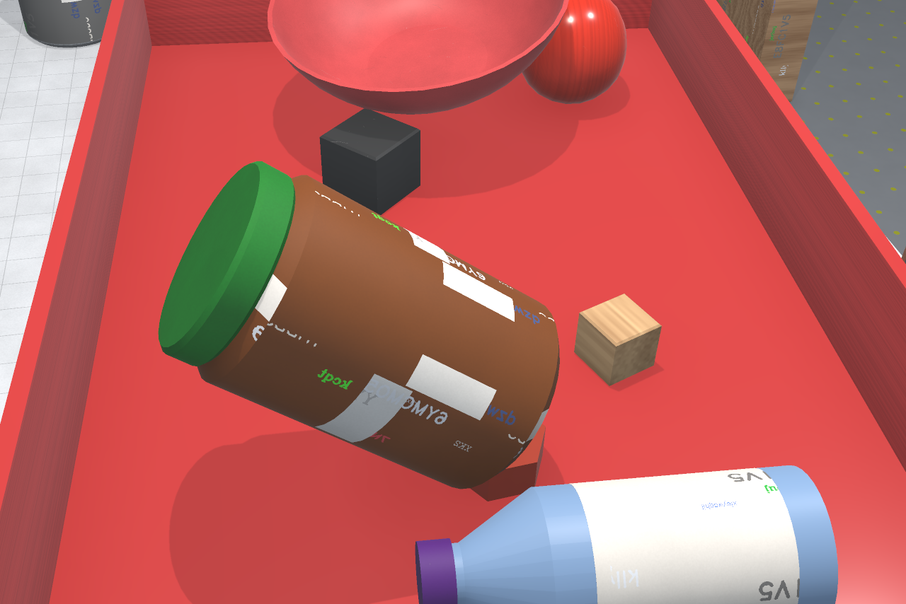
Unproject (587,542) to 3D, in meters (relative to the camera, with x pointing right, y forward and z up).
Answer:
(0.049, 0.390, -0.088)

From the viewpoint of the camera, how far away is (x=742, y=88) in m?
0.664

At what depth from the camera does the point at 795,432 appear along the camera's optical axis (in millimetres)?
518

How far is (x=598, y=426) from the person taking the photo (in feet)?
1.700

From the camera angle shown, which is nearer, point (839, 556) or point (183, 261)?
point (183, 261)

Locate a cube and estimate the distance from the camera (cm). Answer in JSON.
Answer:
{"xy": [371, 160], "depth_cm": 61.8}

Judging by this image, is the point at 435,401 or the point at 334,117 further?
the point at 334,117

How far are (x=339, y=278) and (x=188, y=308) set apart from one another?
2.27 inches

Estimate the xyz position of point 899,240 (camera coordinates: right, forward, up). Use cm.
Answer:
(69.2, 165.7, 9.5)

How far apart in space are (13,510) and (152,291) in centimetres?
20.7

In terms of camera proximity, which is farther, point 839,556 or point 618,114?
point 618,114

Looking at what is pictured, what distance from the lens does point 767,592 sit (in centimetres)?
39.5

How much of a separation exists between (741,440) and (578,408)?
79 millimetres

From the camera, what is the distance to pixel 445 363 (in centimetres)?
40.0

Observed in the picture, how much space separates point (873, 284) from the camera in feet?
1.706

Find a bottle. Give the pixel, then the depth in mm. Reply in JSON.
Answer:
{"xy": [645, 544], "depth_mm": 391}

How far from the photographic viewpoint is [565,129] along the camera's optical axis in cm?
72.6

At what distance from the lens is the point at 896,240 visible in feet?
5.435

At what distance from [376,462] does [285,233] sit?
0.158m
